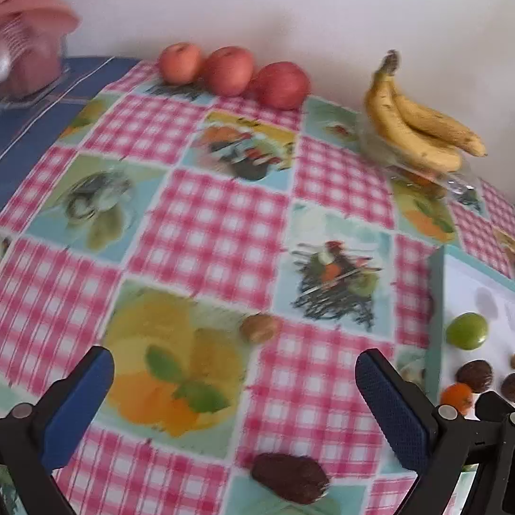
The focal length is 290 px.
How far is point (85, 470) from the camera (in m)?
0.150
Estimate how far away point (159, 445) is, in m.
0.170
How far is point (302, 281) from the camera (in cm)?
24.5
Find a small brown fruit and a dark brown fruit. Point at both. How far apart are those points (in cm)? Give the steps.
Small brown fruit: at (259, 328), depth: about 20.2 cm
Dark brown fruit: at (289, 470), depth: about 15.3 cm
Difference in the image plane: about 9.2 cm
Depth difference = 20.2 - 15.3 = 4.9 cm
Total distance = sqrt(difference in the image plane^2 + depth difference^2) = sqrt(9.2^2 + 4.9^2) = 10.4 cm
